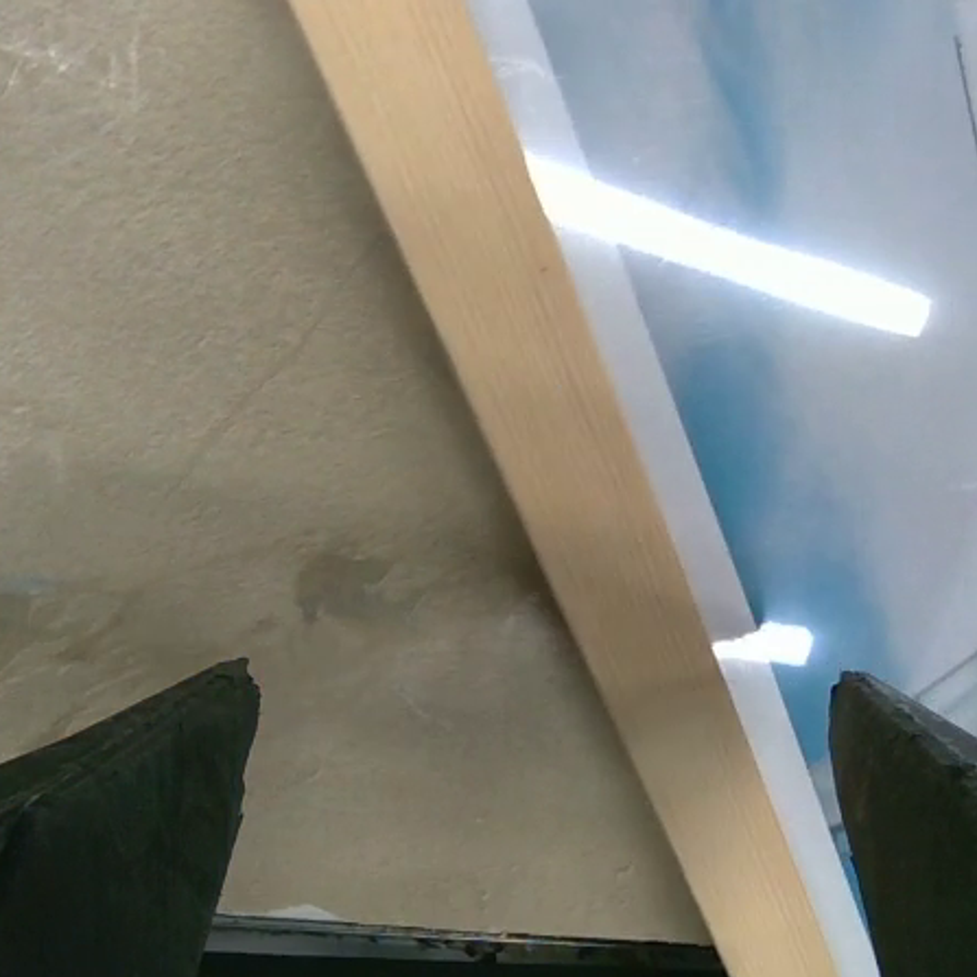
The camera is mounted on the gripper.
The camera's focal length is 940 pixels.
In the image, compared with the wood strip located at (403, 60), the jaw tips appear lower.
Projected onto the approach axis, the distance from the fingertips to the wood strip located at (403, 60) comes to 49 mm.
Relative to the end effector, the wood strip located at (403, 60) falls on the left.
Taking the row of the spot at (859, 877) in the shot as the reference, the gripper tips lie above it.
